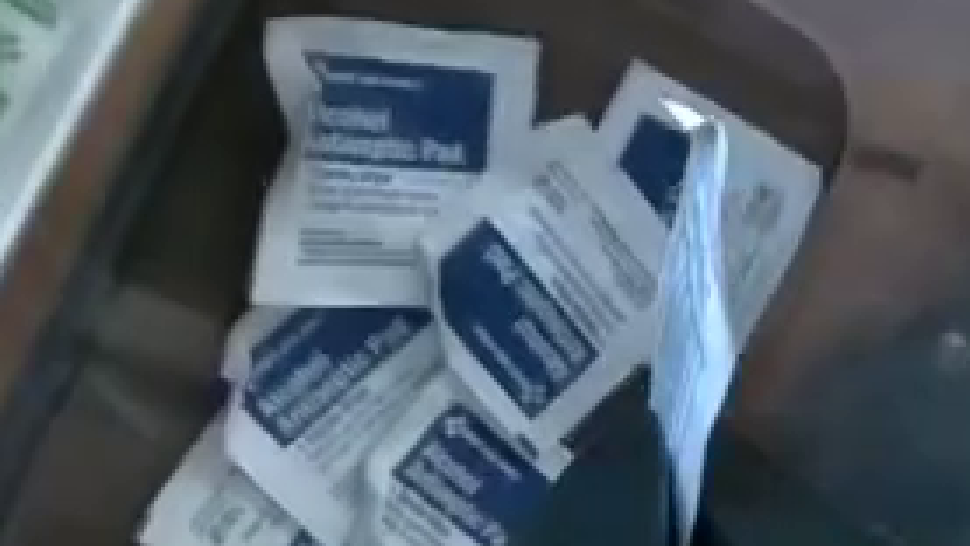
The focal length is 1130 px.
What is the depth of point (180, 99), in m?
0.196
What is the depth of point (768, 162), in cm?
22.6
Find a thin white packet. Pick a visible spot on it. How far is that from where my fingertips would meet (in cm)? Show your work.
Where the fingertips would meet: at (674, 448), depth ≈ 10.9 cm
Thin white packet: at (411, 99), depth ≈ 20.4 cm
Forward = object depth - fingertip depth = 20.4 - 10.9 = 9.5 cm
Right of the fingertips ≈ -3.8 cm
Down from the fingertips ≈ -4.7 cm
Distance = √(forward² + right² + down²) = √(9.5² + (-3.8)² + (-4.7)²) = 11.3 cm
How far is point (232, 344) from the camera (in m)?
0.203
